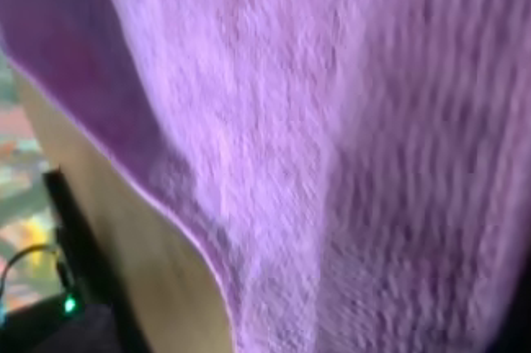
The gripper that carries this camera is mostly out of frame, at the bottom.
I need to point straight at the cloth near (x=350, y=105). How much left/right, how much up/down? Correction is 1.3 centimetres to the right and 4.5 centimetres up.
